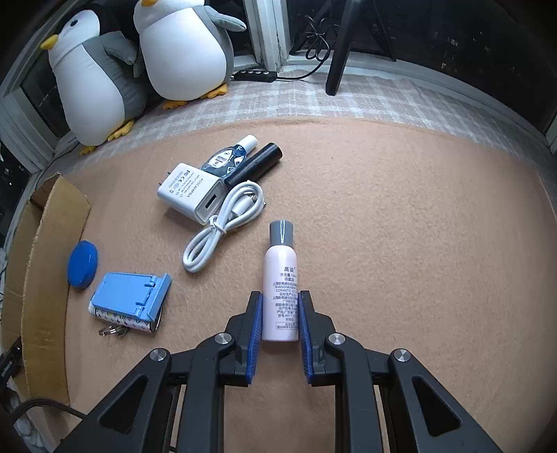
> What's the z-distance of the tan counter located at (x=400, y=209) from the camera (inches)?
5.7 inches
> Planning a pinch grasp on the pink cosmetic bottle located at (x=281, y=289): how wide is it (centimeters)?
1.9 centimeters
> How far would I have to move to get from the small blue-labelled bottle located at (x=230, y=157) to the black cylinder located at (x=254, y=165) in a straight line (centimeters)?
2.2 centimeters
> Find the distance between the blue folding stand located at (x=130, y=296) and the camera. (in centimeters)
12.6 centimeters
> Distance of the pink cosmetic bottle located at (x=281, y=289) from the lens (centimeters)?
10.9 centimeters
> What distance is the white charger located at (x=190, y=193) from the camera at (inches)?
5.6 inches
